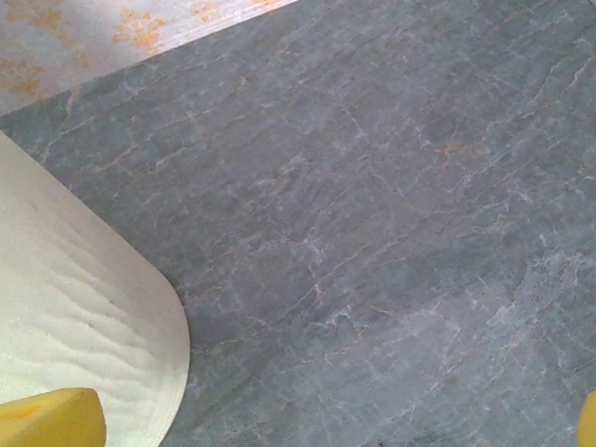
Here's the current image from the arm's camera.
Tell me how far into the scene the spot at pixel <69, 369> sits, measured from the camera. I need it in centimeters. It's roughly 26.1 centimeters from the lens.
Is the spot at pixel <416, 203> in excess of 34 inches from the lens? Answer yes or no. No
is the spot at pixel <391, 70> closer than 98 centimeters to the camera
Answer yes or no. Yes
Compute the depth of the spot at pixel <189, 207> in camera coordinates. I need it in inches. Depth: 18.4 inches.
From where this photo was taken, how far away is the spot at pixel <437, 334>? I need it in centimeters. Estimated at 36.4 centimeters.
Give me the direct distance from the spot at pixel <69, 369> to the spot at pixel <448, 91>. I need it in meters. I'd say 0.392 meters.
